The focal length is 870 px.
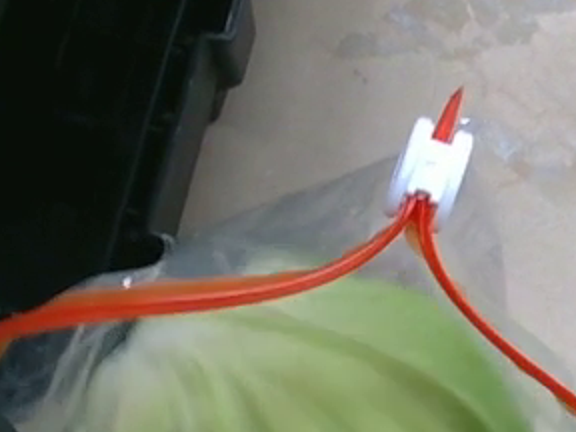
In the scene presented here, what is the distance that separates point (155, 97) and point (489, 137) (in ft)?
0.527

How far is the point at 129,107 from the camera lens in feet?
1.270

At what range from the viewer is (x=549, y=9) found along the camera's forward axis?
39.8 centimetres

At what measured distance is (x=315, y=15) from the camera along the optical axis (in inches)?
16.30

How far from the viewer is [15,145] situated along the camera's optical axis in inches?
14.52

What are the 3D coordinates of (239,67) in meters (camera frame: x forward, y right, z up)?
(0.326, -0.018, 0.056)

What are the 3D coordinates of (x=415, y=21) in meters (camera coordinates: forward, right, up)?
(0.406, 0.060, 0.091)

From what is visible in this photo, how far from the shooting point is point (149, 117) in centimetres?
29.6

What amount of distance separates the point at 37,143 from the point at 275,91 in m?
0.110

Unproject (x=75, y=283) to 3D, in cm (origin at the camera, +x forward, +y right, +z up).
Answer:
(34.6, -8.4, -2.7)

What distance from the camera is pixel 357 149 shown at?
1.286 feet

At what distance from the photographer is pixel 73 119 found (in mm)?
388

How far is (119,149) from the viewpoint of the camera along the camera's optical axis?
361 mm

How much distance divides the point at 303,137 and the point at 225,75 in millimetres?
79

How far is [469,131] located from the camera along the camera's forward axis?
387 mm

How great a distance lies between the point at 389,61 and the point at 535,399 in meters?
0.164
